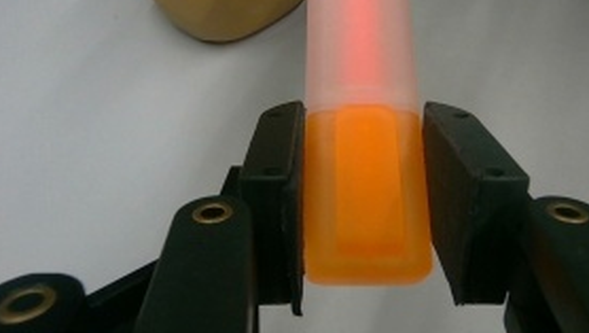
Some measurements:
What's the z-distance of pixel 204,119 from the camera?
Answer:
Measured from the camera, pixel 204,119 is 0.203 m away.
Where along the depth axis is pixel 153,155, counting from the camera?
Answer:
In camera coordinates, pixel 153,155 has a depth of 0.194 m.
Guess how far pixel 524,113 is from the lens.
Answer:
Looking through the camera, pixel 524,113 is about 0.201 m away.
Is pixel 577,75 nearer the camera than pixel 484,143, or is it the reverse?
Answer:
Of pixel 484,143 and pixel 577,75, the one nearer the lens is pixel 484,143.
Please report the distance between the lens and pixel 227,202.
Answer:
From where the picture was taken, pixel 227,202 is about 0.077 m away.
